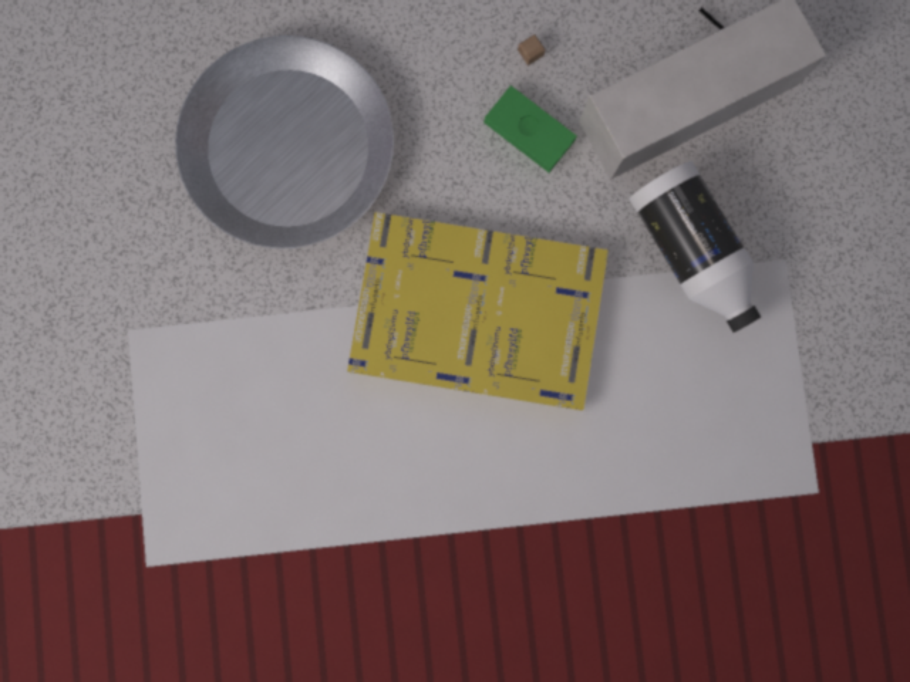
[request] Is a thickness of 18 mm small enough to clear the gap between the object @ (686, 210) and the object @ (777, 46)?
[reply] Yes
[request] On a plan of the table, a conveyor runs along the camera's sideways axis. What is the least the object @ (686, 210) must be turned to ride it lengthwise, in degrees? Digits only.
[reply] 60
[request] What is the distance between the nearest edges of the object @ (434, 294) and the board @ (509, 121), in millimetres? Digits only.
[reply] 71
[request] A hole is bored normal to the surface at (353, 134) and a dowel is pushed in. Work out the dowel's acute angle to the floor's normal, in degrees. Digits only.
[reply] 0
